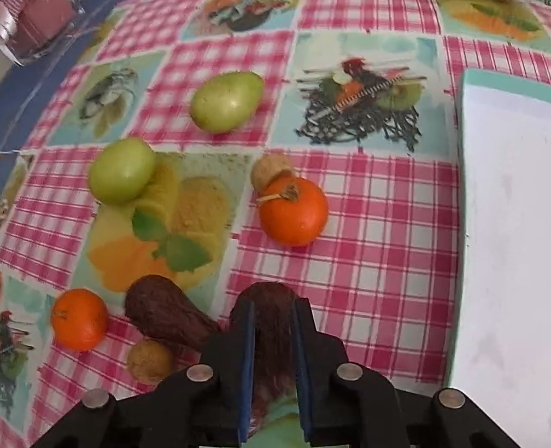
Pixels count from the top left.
depth check: the surface at (29, 197) vs the surface at (141, 157), which is farther

the surface at (29, 197)

Give me the direct distance from the surface at (327, 427) to the surface at (184, 124). [centimetres]

22.7 cm

What is the true 3D distance from the surface at (56, 346) to the surface at (99, 376), in centimetres?

4.8 cm

What's the distance to the surface at (56, 346) from the camera position, in centimetres?

18.8 cm

How far would I have to move to get from the surface at (141, 157) to the surface at (193, 157) in a straight line, in centimetres?

3.7 cm

Camera distance of the surface at (99, 376), in centimetres?

17.2 cm

